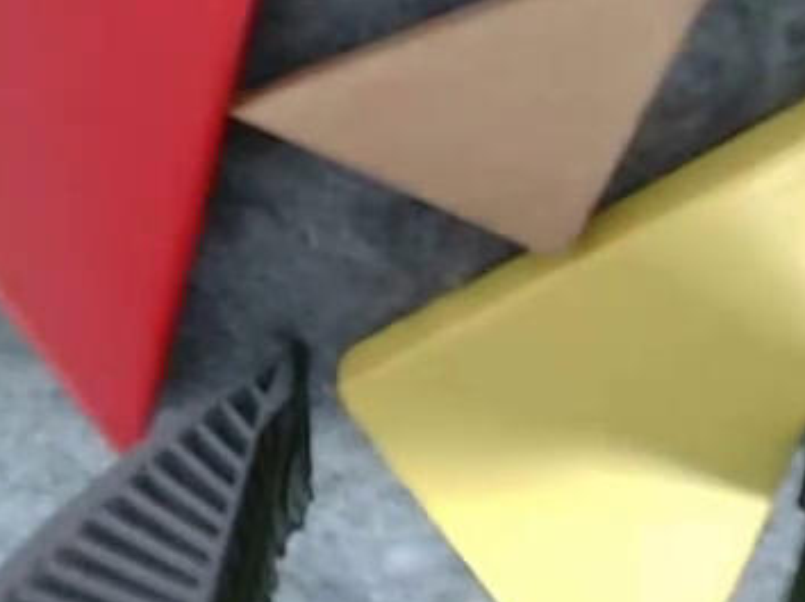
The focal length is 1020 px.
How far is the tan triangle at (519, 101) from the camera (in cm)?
10.5
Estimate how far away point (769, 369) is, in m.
0.113
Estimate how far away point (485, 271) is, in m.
0.115
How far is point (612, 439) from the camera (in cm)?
11.7
